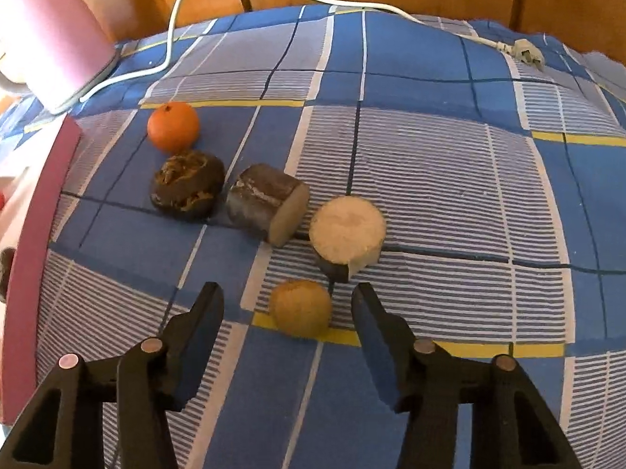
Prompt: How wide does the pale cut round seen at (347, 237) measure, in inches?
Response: About 1.3 in across.

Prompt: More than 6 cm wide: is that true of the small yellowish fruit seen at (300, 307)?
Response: no

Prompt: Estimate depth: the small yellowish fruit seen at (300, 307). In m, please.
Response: 0.112 m from the camera.

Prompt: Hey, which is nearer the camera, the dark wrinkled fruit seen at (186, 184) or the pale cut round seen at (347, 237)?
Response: Should be the pale cut round.

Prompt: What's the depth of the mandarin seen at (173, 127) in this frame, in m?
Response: Close to 0.188 m.

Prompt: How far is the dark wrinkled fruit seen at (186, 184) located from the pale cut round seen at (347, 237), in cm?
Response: The distance is about 9.3 cm.

